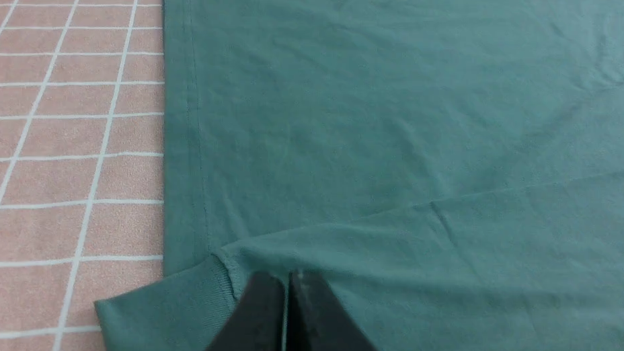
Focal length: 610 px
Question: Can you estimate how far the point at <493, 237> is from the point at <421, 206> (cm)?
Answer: About 4.0 centimeters.

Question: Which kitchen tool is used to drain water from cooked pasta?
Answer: A colander

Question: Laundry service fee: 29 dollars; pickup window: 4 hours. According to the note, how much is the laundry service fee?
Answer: The laundry service fee is 29 dollars.

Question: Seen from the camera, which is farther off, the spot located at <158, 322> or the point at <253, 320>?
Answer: The spot located at <158, 322>.

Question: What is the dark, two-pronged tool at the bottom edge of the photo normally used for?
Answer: Gripping and picking things up

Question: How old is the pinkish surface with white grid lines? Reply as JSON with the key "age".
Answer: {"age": "can't tell from the photo"}

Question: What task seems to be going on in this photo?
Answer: A gripper seems to be handling or folding a piece of green fabric.

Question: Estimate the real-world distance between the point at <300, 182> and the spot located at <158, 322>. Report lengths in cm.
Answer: About 11.7 centimeters.

